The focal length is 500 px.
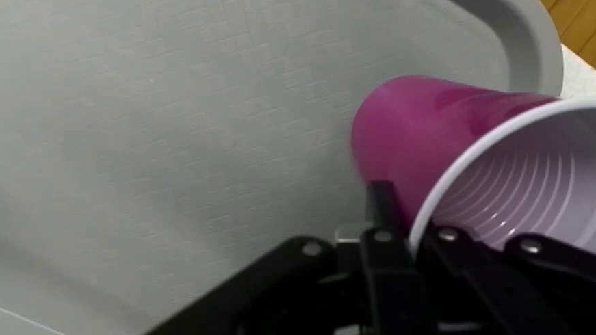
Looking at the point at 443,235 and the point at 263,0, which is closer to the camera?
the point at 443,235

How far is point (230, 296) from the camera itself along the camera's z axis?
103mm

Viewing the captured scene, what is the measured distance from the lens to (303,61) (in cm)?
25.1

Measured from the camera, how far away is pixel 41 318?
0.942ft

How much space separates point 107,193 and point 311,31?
13.7 cm

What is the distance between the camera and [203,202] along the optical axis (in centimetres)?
27.0

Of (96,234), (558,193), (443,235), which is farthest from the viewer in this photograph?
(96,234)

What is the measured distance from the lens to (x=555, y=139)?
0.597ft

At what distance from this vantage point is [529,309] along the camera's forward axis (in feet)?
0.297

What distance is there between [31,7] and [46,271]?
14.0 centimetres

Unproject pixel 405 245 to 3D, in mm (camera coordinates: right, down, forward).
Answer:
(26, 19, 120)

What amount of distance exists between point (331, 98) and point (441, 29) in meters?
0.065

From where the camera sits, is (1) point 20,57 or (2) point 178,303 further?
(2) point 178,303

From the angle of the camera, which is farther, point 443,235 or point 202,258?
point 202,258

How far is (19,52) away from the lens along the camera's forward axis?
0.244m

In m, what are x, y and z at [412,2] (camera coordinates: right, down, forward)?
(0.056, -0.082, 0.245)

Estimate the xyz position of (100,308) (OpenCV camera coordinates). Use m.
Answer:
(-0.113, 0.081, 0.287)

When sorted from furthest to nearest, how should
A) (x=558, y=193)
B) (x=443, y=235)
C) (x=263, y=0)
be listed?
(x=263, y=0) → (x=558, y=193) → (x=443, y=235)

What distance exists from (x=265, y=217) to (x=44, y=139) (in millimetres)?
121

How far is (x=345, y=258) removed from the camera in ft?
0.411

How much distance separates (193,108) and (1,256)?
0.447ft

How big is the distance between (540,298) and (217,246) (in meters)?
0.207

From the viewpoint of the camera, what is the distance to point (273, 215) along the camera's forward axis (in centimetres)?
27.5
